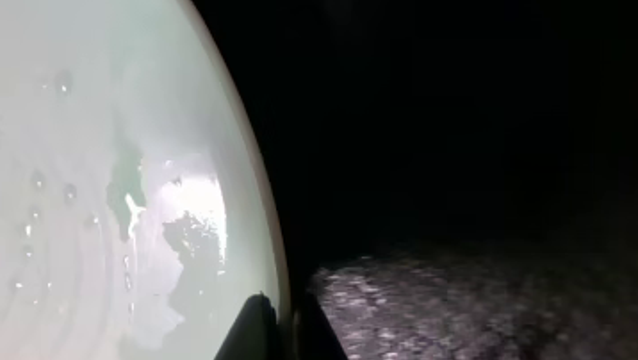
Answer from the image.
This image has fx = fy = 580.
Between the surface at (111, 259) and the surface at (576, 305), how far is it? [centimetres] Just the number. 8
What's the straight distance from the surface at (120, 141) over to the surface at (32, 88)? [centimetres] Just the number. 2
depth from camera for the surface at (111, 259)
[centimetres] Just the number. 11
